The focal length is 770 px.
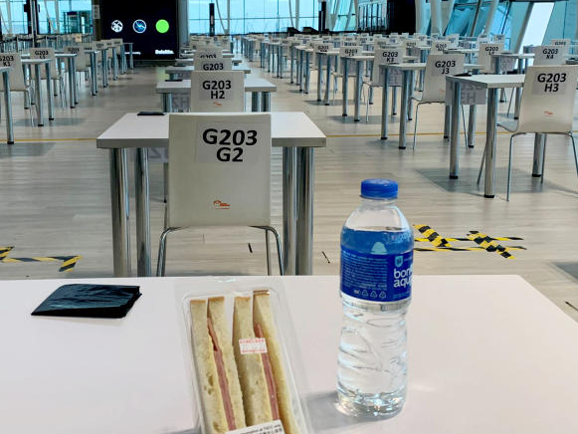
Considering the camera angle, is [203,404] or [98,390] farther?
[98,390]

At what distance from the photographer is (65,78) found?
17142 millimetres

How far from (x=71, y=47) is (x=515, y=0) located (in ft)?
25.7

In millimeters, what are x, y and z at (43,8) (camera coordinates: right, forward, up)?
(-12770, 38838, 10853)

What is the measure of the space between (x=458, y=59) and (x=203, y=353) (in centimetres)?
711

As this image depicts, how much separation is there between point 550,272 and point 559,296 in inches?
14.0

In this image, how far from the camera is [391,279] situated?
0.98m

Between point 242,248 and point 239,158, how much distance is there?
4.47 ft

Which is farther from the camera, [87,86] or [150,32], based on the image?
[150,32]

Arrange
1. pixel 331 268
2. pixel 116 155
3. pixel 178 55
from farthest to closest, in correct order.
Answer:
pixel 178 55
pixel 331 268
pixel 116 155

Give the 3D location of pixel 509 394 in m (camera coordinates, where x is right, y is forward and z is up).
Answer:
(0.29, 1.04, -0.23)

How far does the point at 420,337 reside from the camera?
1.22 m

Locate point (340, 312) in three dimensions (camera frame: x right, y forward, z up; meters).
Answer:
(0.09, 1.30, -0.16)

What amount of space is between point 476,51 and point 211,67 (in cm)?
497

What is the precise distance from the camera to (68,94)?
13274 mm

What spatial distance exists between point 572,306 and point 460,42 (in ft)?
42.4

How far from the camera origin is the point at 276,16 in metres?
37.8

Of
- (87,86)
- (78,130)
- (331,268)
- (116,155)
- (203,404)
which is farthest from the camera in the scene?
(87,86)

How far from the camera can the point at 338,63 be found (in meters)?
13.0

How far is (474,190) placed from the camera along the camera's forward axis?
573 centimetres

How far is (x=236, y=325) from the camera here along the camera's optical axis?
906 mm

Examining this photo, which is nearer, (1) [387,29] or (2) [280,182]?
(2) [280,182]

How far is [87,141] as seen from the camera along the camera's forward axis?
7911mm
